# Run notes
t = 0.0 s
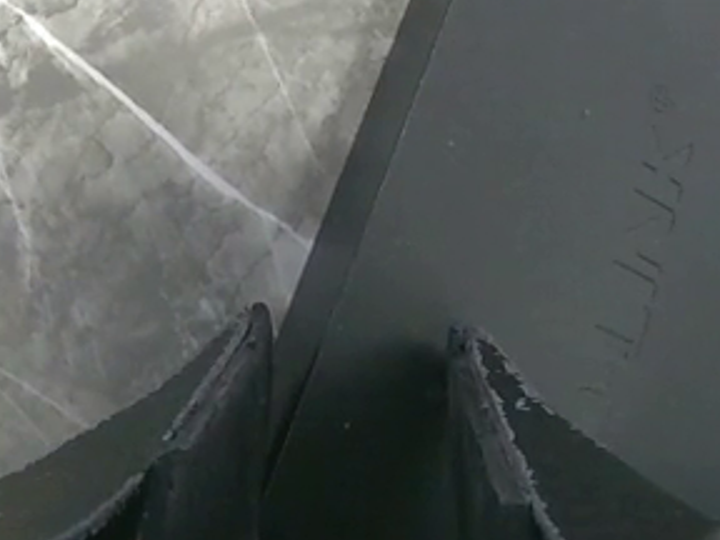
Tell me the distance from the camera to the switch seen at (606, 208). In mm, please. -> About 168 millimeters.
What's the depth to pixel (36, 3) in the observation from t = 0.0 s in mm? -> About 161 millimeters.
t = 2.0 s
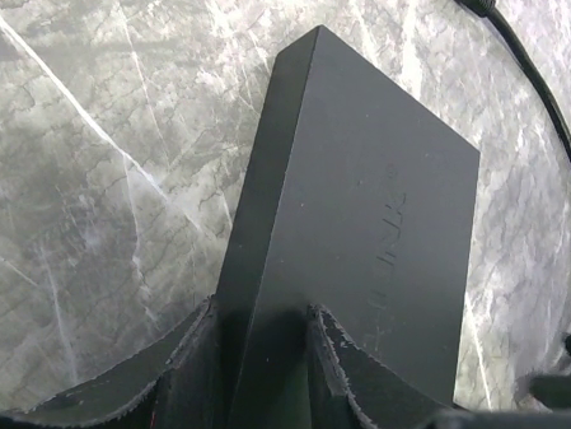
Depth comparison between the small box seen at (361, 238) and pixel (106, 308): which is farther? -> The small box seen at (361, 238).
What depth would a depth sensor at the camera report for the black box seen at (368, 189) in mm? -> About 177 millimeters.
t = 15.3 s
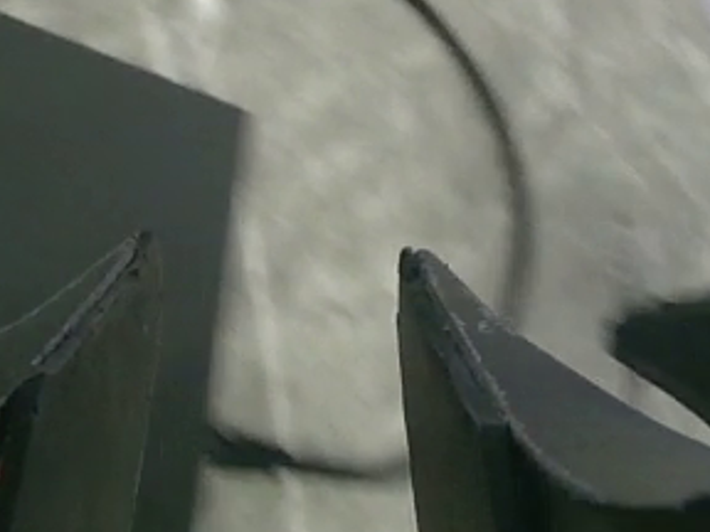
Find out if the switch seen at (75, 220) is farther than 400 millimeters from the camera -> Nope.
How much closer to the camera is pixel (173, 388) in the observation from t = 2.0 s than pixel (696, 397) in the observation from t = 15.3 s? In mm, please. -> 216 millimeters.
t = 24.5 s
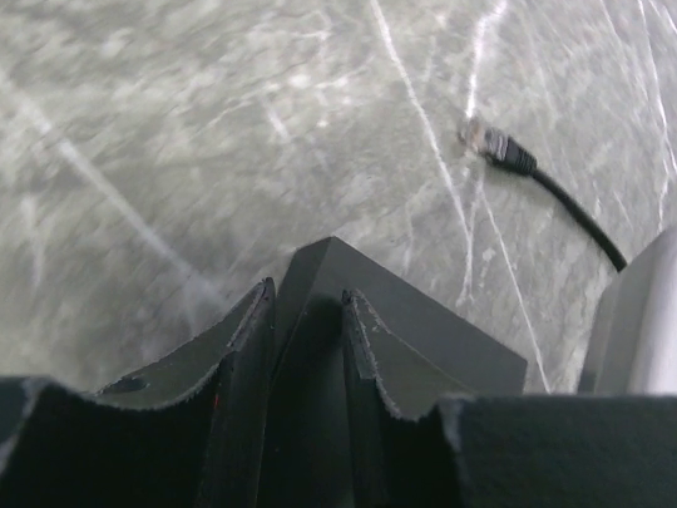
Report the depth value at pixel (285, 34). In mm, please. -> About 192 millimeters.
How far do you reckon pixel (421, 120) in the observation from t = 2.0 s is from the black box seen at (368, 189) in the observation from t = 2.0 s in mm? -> About 46 millimeters.
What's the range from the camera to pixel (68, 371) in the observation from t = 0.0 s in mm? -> About 155 millimeters.
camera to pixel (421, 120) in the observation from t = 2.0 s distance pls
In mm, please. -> About 203 millimeters.
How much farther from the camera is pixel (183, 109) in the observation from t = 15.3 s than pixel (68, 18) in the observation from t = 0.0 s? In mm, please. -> 162 millimeters.
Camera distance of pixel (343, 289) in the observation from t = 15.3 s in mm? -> About 384 millimeters.
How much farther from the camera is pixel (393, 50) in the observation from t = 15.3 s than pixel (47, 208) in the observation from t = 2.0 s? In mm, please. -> 296 millimeters.
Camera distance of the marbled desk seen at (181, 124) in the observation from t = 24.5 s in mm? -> About 162 millimeters.
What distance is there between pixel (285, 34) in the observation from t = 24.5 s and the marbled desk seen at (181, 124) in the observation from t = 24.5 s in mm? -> About 62 millimeters.
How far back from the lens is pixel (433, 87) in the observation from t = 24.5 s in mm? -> About 233 millimeters.
